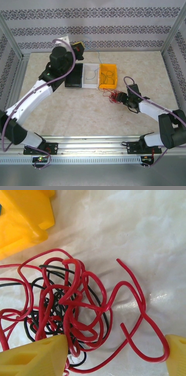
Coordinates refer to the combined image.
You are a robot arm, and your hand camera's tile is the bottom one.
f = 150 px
Question: Estimate the left/right move needed to align the gripper with the orange bin at pixel (18, 217). Roughly is fine.
Answer: 7 cm to the left

Question: I'd like the distance from the camera to the orange bin at pixel (18, 217). Roughly is fine.
Answer: Around 10 cm

